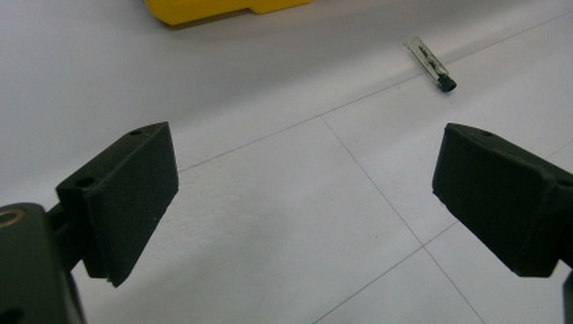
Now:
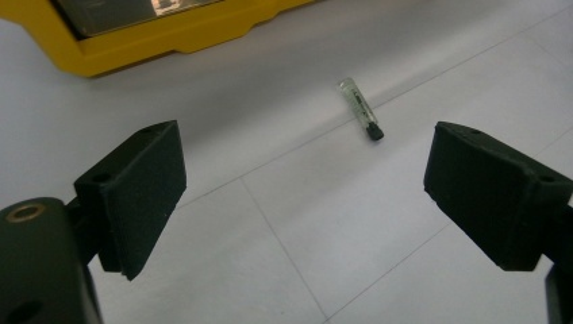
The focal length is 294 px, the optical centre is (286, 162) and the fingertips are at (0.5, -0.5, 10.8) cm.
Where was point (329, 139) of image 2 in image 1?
[401, 89]
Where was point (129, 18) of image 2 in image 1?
out of view
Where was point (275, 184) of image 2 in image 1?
[354, 123]
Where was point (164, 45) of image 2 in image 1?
[239, 3]
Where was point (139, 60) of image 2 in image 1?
[219, 13]
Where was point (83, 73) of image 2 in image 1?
[169, 20]
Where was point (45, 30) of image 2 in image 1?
out of view
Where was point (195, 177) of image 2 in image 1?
[274, 114]
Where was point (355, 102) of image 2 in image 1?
[423, 57]
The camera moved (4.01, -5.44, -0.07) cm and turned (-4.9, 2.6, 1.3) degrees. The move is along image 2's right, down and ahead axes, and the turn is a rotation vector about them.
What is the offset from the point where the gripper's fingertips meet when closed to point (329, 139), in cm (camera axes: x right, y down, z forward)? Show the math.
Same point in image 1: (401, 89)
Lens distortion: small
With the camera's turn undone = (401, 89) rotated by (4.9, -2.6, -1.3) degrees = (387, 61)
Parallax in y = 61 − 139 = -78 px
Pixels from centre = 61 − 162 = -101 px
Depth = (focal length × move down − pixels from centre × move ahead) ÷ parallax = (294 × (-5.44) − (-101) × (-0.07)) ÷ (-78) = (-1599.36 − 7.07) ÷ (-78) = -1606.43 ÷ (-78) = 20.6 cm
Right of the camera = (x − centre x) × depth ÷ focal length = (329 − 286) × 20.6 ÷ 294 = 3.0 cm
Down from the camera = (y − centre y) × depth ÷ focal length = (139 − 162) × 20.6 ÷ 294 = -1.6 cm
Offset = (right, down, depth) − fingertips = (3.0, -1.6, 20.6) − (0.5, -0.5, 10.8) = (2.5, -1.1, 9.8) cm
Between the fingers? no
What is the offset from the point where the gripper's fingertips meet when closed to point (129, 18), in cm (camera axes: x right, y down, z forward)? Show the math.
Same point in image 1: out of view, so can't triangulate
Depth by eye ≈ 18.8 cm
Right of the camera ≈ -10.2 cm
Down from the camera ≈ -9.3 cm
Offset = (right, down, depth) − fingertips = (-10.2, -9.3, 18.8) − (0.5, -0.5, 10.8) = (-10.7, -8.8, 8.0) cm
Between the fingers? no
